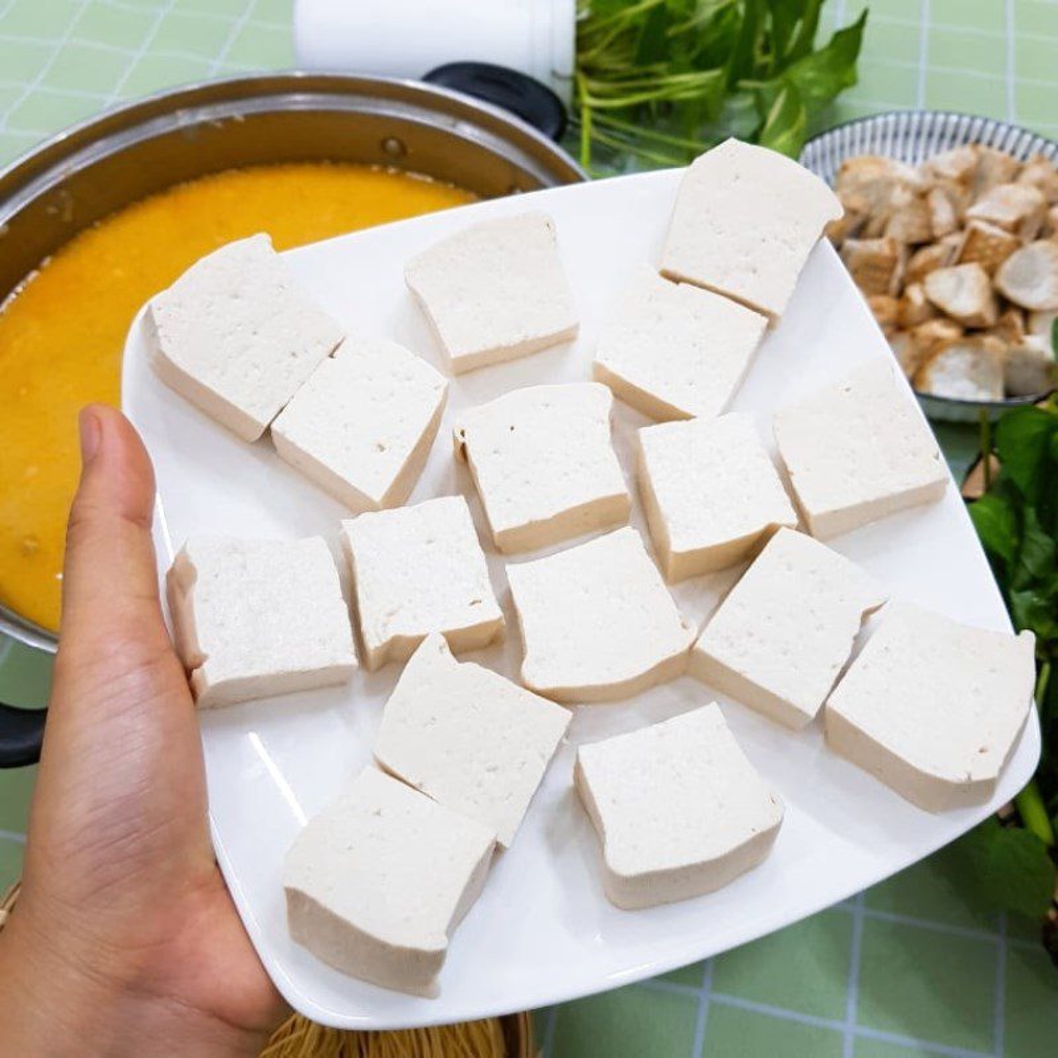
The white square plate @ (553, 845) is at a depth of 0.485 metres.
Point (233, 575) is at a depth of 0.496 metres.
The tofu slice with cut edge @ (384, 881) is at a depth of 0.465 metres.
The black pot handle @ (505, 93) is at a depth of 0.700 metres.
Point (914, 648) is at a depth of 0.500 metres.
Point (15, 306) is at a depth of 0.681 metres.
Point (795, 886) appears at a camera distance of 0.480 metres.
